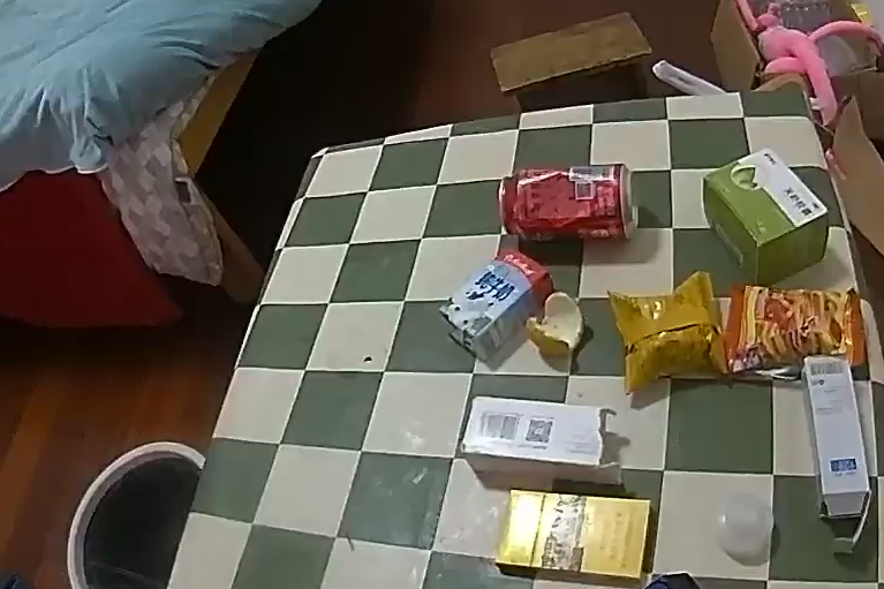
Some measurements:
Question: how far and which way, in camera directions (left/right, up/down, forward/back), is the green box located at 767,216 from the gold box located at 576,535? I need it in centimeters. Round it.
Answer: right by 16, then up by 22, then forward by 1

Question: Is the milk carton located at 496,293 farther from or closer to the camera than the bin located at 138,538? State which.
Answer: closer

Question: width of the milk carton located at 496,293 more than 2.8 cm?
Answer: yes

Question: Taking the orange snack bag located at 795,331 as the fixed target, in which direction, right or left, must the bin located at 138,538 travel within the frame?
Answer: right

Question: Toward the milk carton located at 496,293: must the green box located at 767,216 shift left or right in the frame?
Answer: left

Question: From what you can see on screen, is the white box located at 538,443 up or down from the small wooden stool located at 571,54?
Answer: down

